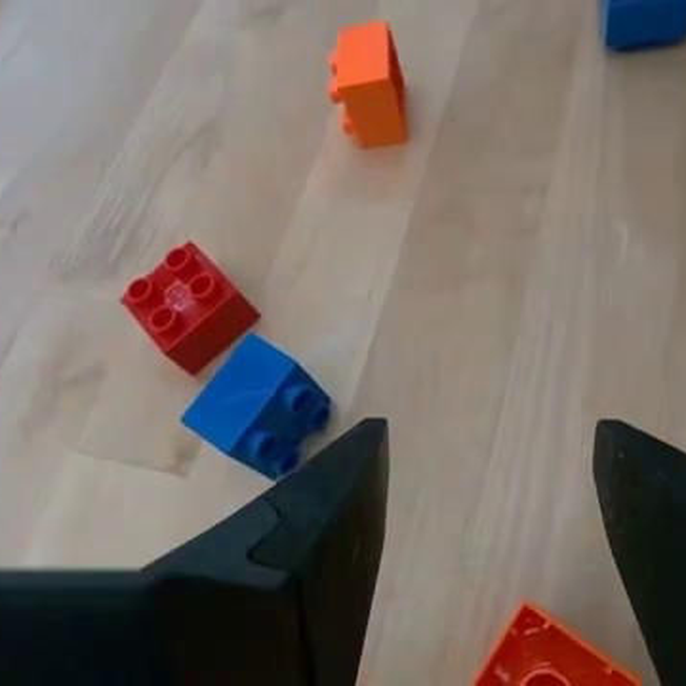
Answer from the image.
(1) Which lies at a shorter distance from the camera: the small blue block located at (262, 406) or the small orange block located at (540, 656)?
Solution: the small orange block
(2) Planning a pinch grasp on the small blue block located at (262, 406): how wide is it? Report lengths in centimetres.
Solution: It measures about 3.2 cm.
(3) How far is the small blue block located at (262, 406) to the small orange block located at (540, 656)? Report lengths in centimetres.
Solution: Just about 9.4 cm.
